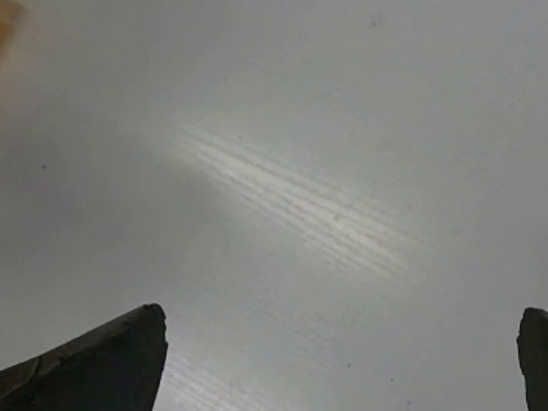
Query: how about the point at 239,140, is it farther than 20 cm from the camera
(yes/no)
Result: yes
Query: So how far away from us is the point at 456,13 in this picture, in centimeters? Leave out the unit.
Result: 38.7
Query: Give me the depth of the point at 66,289. (Unit: centimeters) Leave out the unit.
Result: 44.1
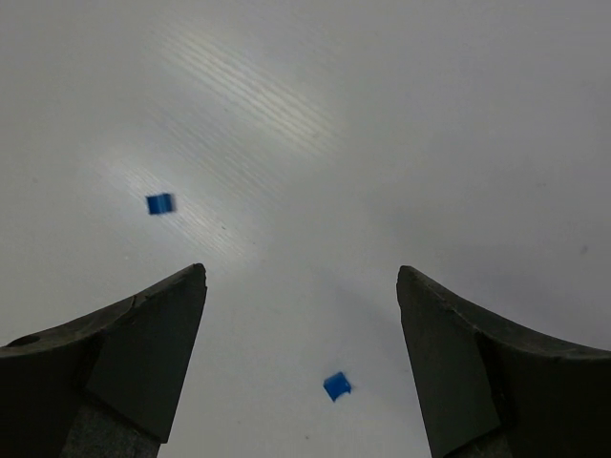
Query: how about the point at 192,176, is it farther than 20 cm from the camera
(yes/no)
Result: yes
Query: So how far away from us is the point at 347,78 in this picture, in centimeters? Leave out the unit.
Result: 27.2
Query: Give me the depth of the point at 506,171. (Unit: centimeters) Leave out the unit.
Result: 26.0
